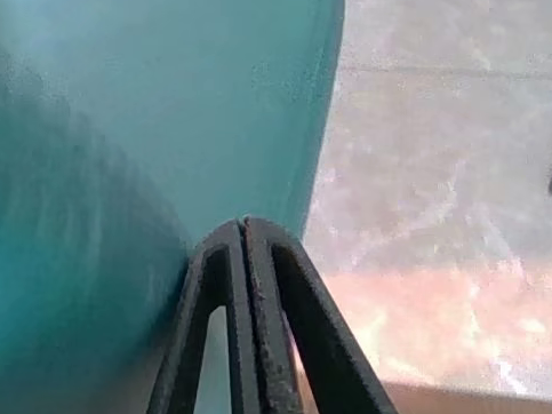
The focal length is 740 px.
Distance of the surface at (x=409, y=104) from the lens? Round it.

123 cm

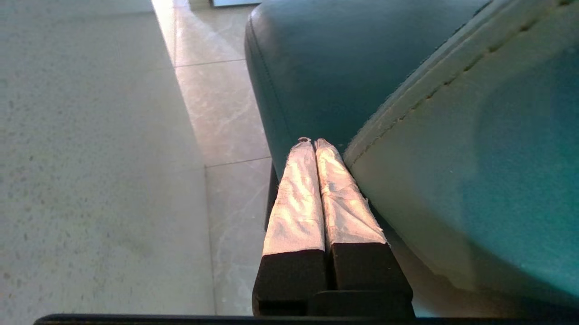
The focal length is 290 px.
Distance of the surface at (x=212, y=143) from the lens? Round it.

101 cm

